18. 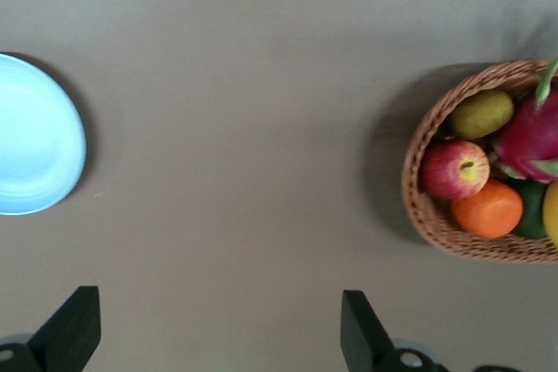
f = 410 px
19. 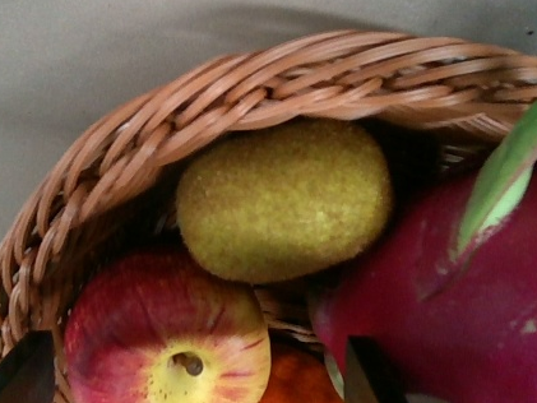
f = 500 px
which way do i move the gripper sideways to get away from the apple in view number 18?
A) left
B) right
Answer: A
